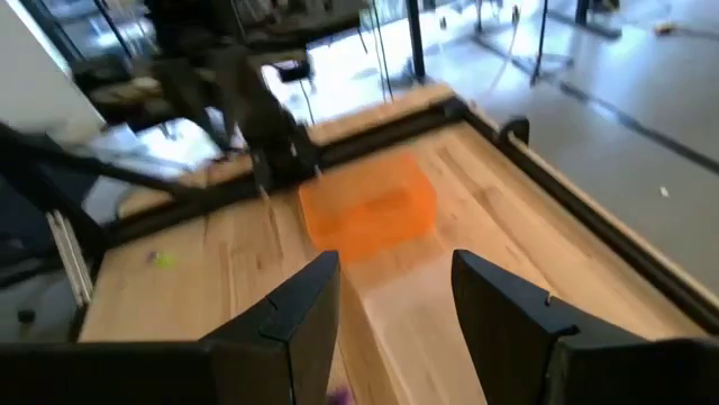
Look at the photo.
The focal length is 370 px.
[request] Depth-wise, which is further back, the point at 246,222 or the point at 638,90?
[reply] point at 638,90
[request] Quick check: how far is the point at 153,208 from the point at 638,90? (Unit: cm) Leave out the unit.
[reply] 254.2
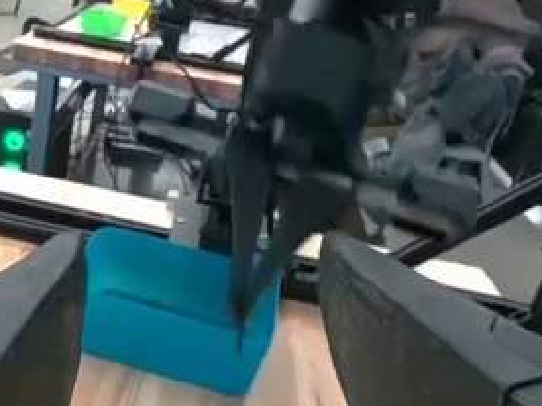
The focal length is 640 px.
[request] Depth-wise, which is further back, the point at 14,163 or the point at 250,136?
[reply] point at 14,163
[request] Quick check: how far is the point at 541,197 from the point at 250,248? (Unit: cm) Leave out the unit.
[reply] 46.0
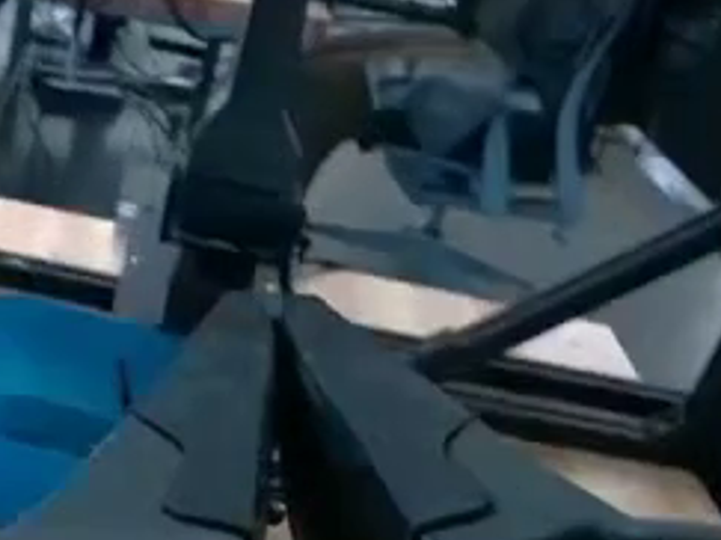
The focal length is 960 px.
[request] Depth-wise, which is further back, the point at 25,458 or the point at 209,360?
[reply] point at 25,458
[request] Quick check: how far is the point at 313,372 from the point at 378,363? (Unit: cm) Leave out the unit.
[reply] 0.6
